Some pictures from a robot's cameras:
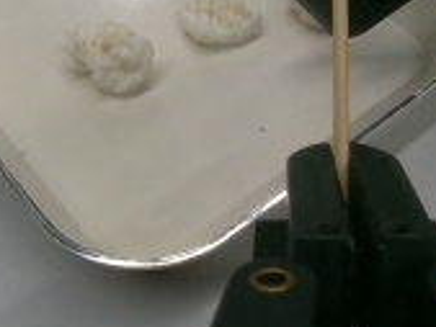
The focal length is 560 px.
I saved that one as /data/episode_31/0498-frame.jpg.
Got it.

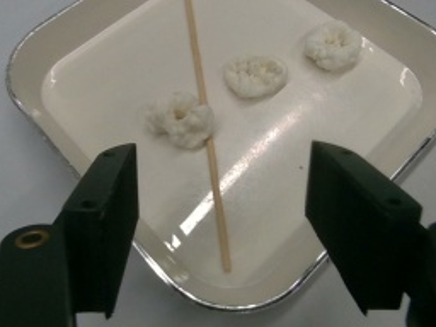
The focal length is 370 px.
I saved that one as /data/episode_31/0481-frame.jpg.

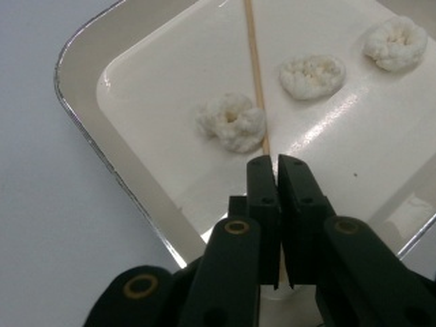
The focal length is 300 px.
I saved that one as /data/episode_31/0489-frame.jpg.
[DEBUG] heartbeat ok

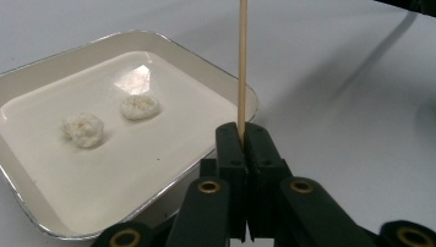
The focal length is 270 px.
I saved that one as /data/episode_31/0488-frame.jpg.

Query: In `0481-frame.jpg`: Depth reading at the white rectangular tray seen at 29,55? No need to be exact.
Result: 15 centimeters
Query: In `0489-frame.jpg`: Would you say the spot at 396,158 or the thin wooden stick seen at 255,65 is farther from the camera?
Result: the thin wooden stick seen at 255,65
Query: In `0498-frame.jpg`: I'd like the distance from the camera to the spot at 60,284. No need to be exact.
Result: 14 centimeters
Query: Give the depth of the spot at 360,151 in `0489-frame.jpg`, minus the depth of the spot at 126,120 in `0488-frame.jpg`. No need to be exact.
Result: -7 centimeters
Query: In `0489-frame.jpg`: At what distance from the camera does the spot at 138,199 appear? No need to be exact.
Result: 10 centimeters
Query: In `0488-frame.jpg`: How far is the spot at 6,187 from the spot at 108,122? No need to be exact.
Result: 7 centimeters
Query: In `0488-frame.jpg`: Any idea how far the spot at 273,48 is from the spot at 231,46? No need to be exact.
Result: 4 centimeters
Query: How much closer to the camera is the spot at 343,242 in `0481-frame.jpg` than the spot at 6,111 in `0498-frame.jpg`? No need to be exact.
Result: 9 centimeters
